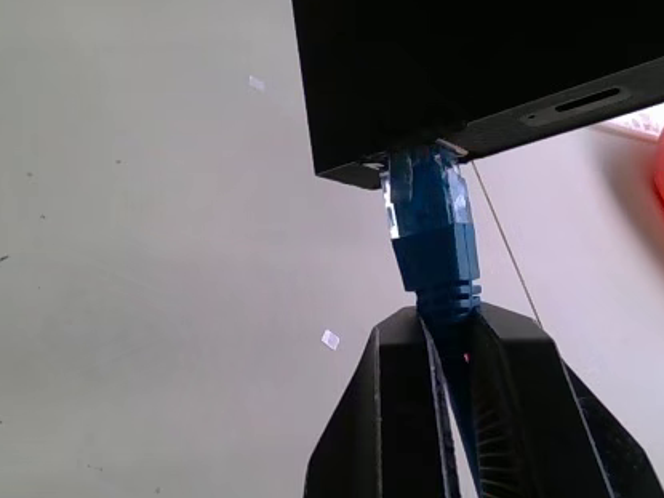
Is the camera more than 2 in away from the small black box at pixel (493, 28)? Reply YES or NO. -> YES
